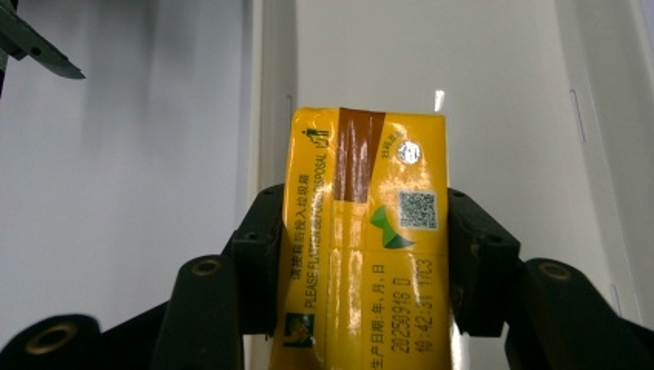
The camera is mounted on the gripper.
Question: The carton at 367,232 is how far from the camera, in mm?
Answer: 84 mm

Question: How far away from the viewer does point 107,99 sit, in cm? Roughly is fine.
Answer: 21 cm

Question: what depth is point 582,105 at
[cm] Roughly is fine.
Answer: 20 cm

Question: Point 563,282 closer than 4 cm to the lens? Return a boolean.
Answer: false

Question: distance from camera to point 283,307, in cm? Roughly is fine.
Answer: 8 cm

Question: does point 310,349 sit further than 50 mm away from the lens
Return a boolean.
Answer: true

